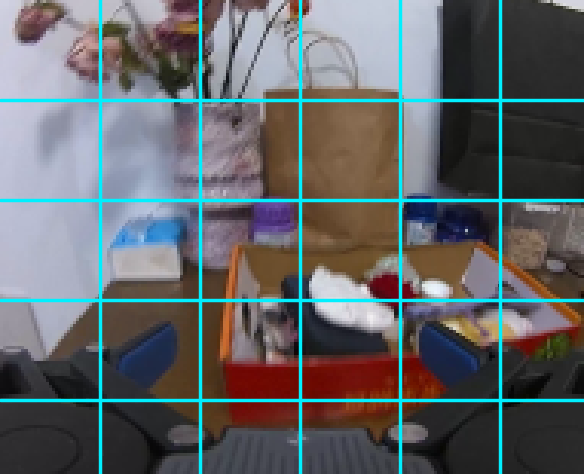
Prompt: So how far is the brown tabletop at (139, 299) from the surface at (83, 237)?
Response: 11.9 inches

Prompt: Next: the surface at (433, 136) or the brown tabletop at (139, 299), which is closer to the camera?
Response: the brown tabletop at (139, 299)

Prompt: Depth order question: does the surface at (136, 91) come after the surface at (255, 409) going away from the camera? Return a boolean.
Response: true

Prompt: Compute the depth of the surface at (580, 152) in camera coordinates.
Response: 18.4 inches

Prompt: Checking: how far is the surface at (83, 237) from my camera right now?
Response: 26.1 inches

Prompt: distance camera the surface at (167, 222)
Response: 22.2 inches

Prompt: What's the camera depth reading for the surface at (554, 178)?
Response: 19.1 inches

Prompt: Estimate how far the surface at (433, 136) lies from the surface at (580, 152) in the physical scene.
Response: 10.1 inches

